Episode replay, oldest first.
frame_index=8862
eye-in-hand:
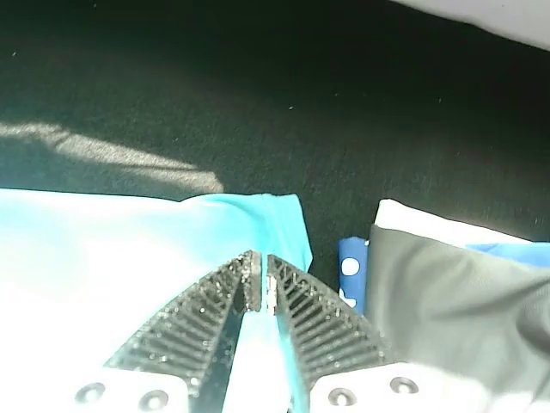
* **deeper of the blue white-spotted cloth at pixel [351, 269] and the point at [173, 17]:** The point at [173, 17]
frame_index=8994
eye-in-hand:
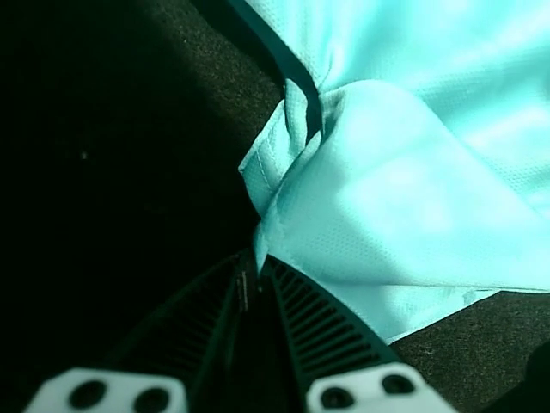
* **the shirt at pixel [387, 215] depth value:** 15.1 cm
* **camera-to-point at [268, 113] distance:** 15.8 cm
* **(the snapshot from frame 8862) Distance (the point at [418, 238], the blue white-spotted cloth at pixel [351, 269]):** 4.8 cm
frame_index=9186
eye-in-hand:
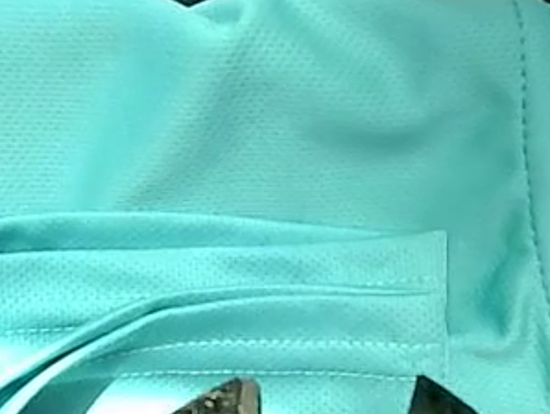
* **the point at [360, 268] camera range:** 16.3 cm
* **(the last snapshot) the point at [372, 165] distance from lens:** 17.8 cm
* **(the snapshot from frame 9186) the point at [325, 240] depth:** 16.8 cm
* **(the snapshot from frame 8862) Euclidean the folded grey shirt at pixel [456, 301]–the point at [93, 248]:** 24.0 cm
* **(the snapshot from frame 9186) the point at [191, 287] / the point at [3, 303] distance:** 3.7 cm
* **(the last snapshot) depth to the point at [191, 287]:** 16.3 cm
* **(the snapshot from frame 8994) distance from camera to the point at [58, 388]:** 7.2 cm
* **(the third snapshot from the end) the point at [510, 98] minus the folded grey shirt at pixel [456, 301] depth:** 7.0 cm
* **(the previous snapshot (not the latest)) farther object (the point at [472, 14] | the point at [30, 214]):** The point at [30, 214]
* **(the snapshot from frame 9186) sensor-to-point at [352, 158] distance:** 17.8 cm
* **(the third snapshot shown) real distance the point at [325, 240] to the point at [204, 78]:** 4.2 cm
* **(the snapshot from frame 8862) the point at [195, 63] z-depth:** 30.8 cm
